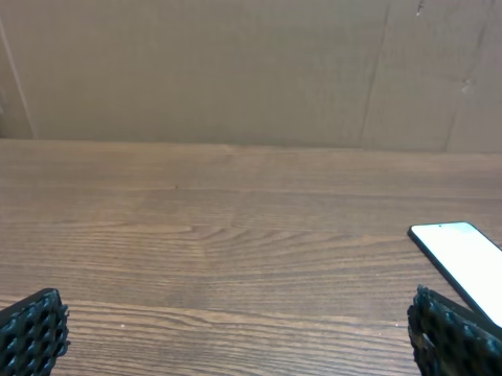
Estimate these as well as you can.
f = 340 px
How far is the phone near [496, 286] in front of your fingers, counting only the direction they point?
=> Approx. 16.9 cm
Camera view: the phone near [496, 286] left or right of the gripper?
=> Right
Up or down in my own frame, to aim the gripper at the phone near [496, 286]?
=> Down
